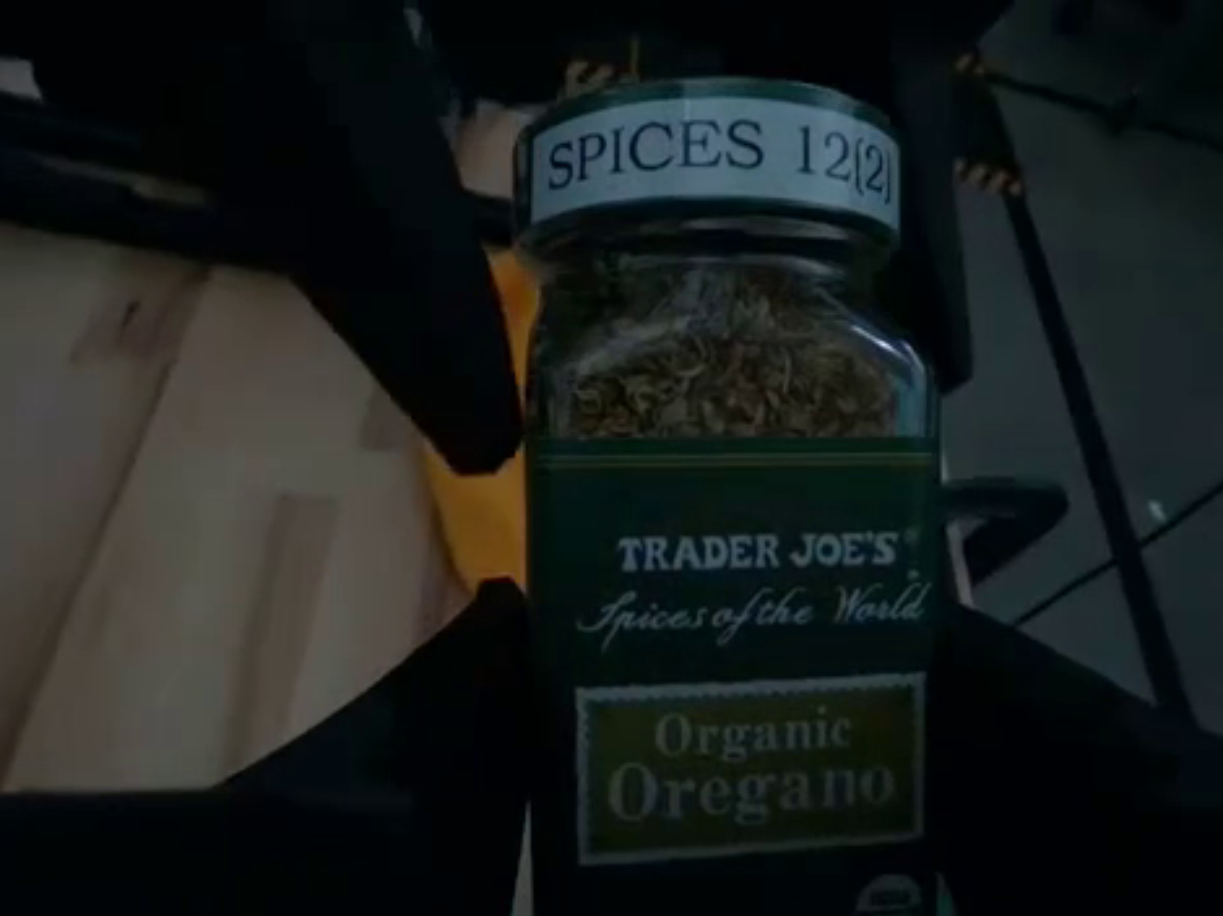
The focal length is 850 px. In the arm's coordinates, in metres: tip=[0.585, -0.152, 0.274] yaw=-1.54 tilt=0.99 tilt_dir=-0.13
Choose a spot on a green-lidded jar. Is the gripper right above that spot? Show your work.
Green-lidded jar: pixel (735, 467)
Going straight down, the gripper lands at: (728, 617)
Offset right in the image ≈ -0.009 m
Offset up in the image ≈ 0.001 m
Image right, in the arm's axes = (cos(yaw), sin(yaw)) = (cos(-1.54), sin(-1.54)) = (0.031, -1.000)
Image up, in the arm's axes = (-sin(yaw), cos(yaw)) = (1.000, 0.031)
Move = offset right * image right + offset up * image up = -0.009 * (0.031, -1.000) + 0.001 * (1.000, 0.031) = (0.001, 0.009) m
Target = tip + move = (0.585, -0.152) + (0.001, 0.009) = (0.586, -0.143) m
Distance to move = sqrt(0.001^2 + 0.009^2) = 0.009 m
Lined up (within 0.02 m)? 0.009 < 0.02, so yes
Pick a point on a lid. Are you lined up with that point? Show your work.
Lid: pixel (701, 147)
Going straight down, the gripper lands at: (728, 617)
Offset right in the image ≈ -0.017 m
Offset up in the image ≈ 0.027 m
Image right, in the arm's axes = (cos(yaw), sin(yaw)) = (cos(-1.54), sin(-1.54)) = (0.031, -1.000)
Image up, in the arm's axes = (-sin(yaw), cos(yaw)) = (1.000, 0.031)
Move = offset right * image right + offset up * image up = -0.017 * (0.031, -1.000) + 0.027 * (1.000, 0.031) = (0.026, 0.018) m
Target = tip + move = (0.585, -0.152) + (0.026, 0.018) = (0.611, -0.134) m
Distance to move = sqrt(0.026^2 + 0.018^2) = 0.032 m
Lined up (within 0.02 m)? 0.032 >= 0.02, so no
